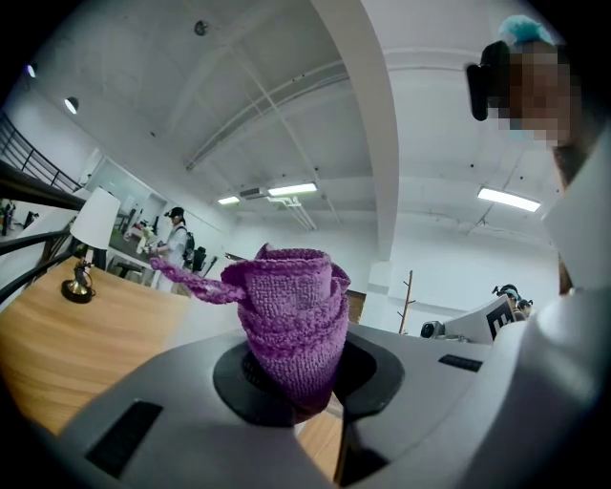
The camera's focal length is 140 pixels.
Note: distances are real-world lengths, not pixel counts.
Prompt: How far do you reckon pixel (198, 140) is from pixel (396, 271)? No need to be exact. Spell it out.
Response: Five hundred ninety-eight centimetres.

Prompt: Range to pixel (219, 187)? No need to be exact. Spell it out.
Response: Four hundred ninety-seven centimetres.

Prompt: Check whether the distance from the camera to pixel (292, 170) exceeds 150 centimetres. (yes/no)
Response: Yes.

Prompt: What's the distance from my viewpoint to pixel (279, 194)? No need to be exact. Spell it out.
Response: Three hundred fifteen centimetres.

